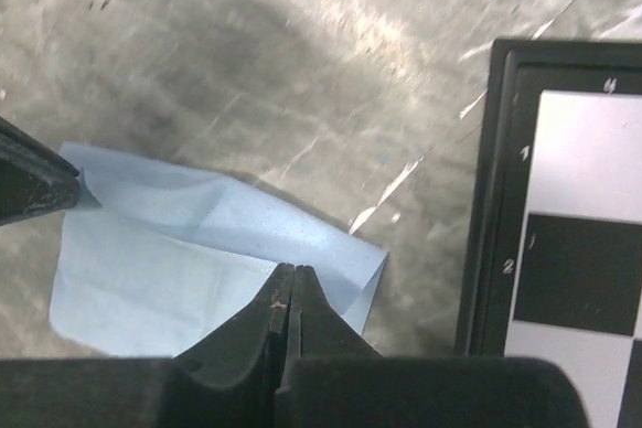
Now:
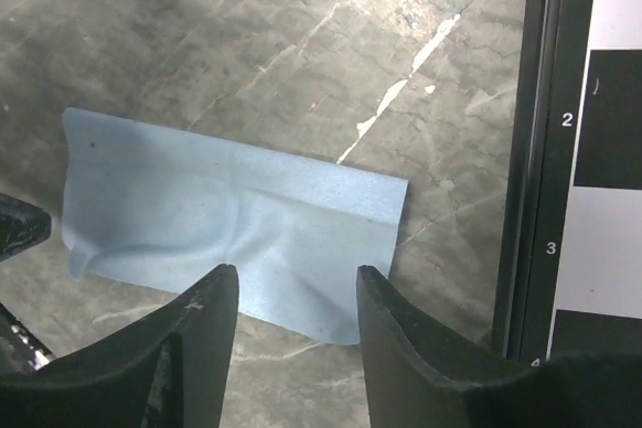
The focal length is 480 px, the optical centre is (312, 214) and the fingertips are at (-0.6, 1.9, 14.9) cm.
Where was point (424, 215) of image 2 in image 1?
[387, 323]
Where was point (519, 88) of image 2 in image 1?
[471, 224]
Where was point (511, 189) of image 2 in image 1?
[462, 309]
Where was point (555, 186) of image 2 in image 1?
[497, 319]
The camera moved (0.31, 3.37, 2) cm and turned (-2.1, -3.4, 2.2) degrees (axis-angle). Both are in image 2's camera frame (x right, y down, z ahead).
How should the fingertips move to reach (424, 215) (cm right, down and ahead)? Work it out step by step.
Same point in image 1: (387, 323)
Lens distortion: small
Without the rotation = (387, 323) rotated by (2.1, 3.4, -2.2) degrees = (420, 302)
Shift in y = 302 − 215 = 87 px
Pixels from centre = 302 − 214 = 88 px
Depth = (focal length × move down − pixels from centre × move ahead) / shift = (480 × 3.37 − 88 × 2) / 87 = (1617.6 − 176) / 87 = 1441.6 / 87 = 16.6 cm
Right of the camera = (x − centre x) × depth / focal length = (424 − 312) × 16.6 / 480 = 3.9 cm
Down from the camera = (y − centre y) × depth / focal length = (215 − 214) × 16.6 / 480 = 0.0 cm
From the fingertips = (right, down, depth) − fingertips = (3.9, 0.0, 16.6) − (-0.6, 1.9, 14.9) = (4.5, -1.9, 1.7) cm
Would the fingertips close on that exact spot? no
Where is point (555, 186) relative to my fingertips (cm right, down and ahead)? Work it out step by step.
Same point in image 1: (497, 319)
Lens distortion: small
Without the rotation = (497, 319) rotated by (2.1, 3.4, -2.2) degrees = (533, 295)
Shift in y = 295 − 186 = 109 px
Pixels from centre = 295 − 214 = 81 px
Depth = (focal length × move down − pixels from centre × move ahead) / shift = (480 × 3.37 − 81 × 2) / 109 = (1617.6 − 162) / 109 = 1455.6 / 109 = 13.4 cm
Right of the camera = (x − centre x) × depth / focal length = (555 − 312) × 13.4 / 480 = 6.8 cm
Down from the camera = (y − centre y) × depth / focal length = (186 − 214) × 13.4 / 480 = -0.8 cm
From the fingertips = (right, down, depth) − fingertips = (6.8, -0.8, 13.4) − (-0.6, 1.9, 14.9) = (7.4, -2.7, -1.5) cm
Would the fingertips close on that exact spot? no
